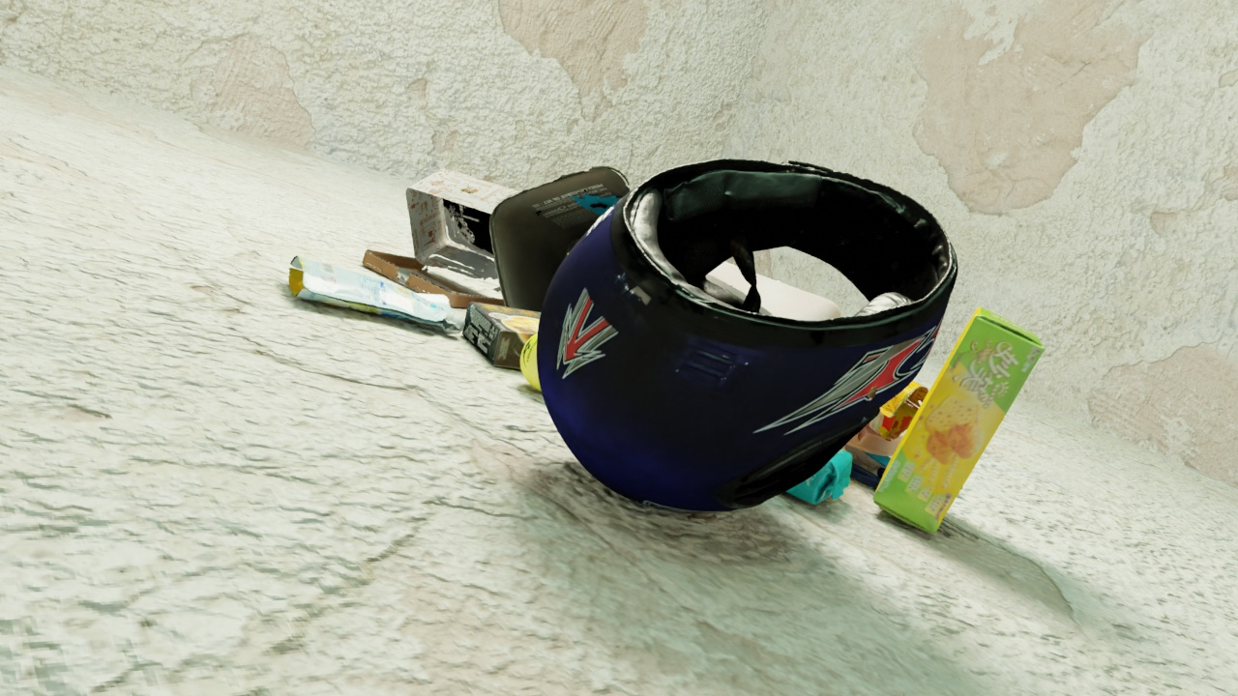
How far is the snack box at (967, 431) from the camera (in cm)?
89.8
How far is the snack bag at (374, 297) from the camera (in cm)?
98.9
